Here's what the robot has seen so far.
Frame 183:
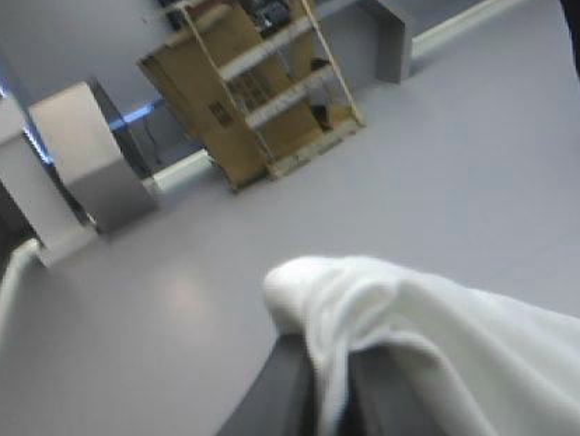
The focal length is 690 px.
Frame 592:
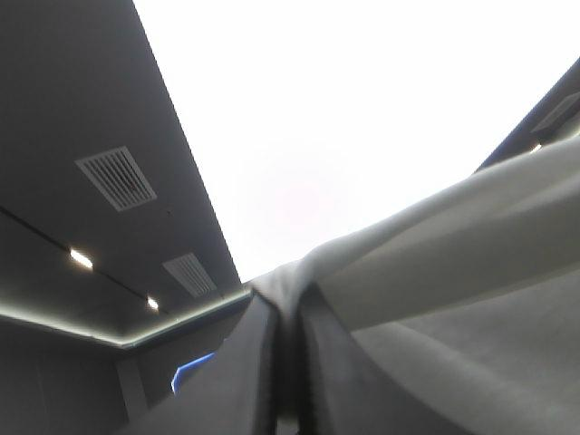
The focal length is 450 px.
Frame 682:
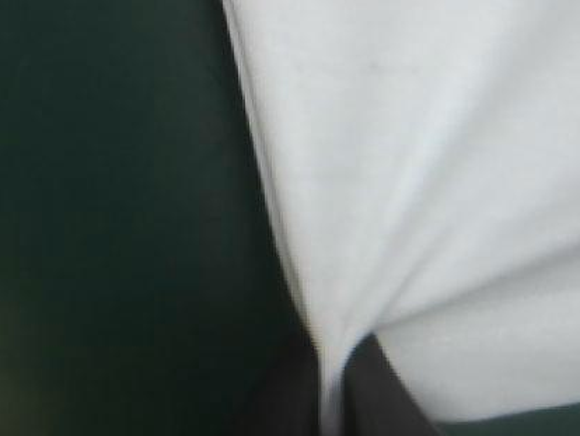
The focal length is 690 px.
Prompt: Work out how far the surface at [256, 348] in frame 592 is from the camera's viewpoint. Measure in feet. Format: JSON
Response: {"result_ft": 0.3}

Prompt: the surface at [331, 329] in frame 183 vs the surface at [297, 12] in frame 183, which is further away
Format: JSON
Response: {"result": "surface at [297, 12] in frame 183"}

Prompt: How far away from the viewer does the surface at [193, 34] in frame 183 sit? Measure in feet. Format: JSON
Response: {"result_ft": 13.4}

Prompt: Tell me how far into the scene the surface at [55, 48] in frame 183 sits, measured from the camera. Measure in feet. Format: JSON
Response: {"result_ft": 15.9}

